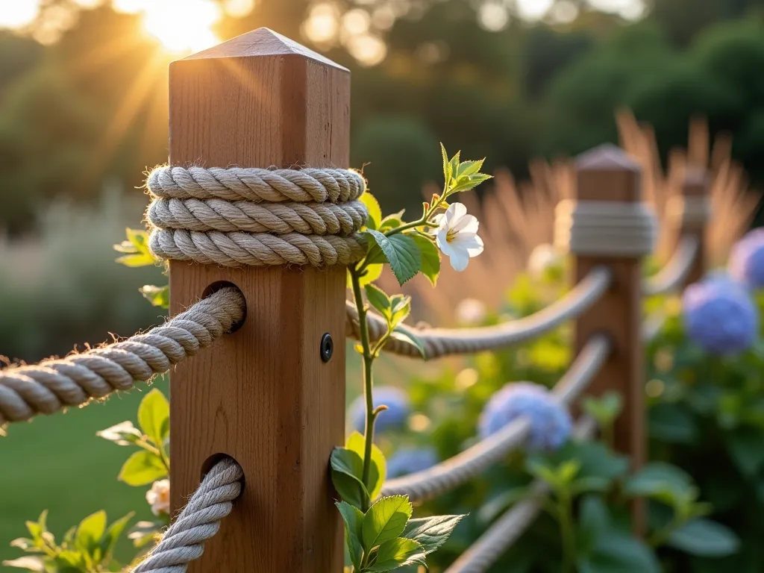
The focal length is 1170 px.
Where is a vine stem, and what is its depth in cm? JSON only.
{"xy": [368, 377], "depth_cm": 91.4}
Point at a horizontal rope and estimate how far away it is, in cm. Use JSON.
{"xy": [487, 333], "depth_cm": 128.5}
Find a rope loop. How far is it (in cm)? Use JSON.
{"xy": [256, 216], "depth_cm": 82.0}
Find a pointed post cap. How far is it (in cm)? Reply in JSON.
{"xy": [262, 48], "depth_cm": 84.2}
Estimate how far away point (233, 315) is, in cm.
84.2
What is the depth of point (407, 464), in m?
1.799
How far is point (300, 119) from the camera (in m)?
0.837
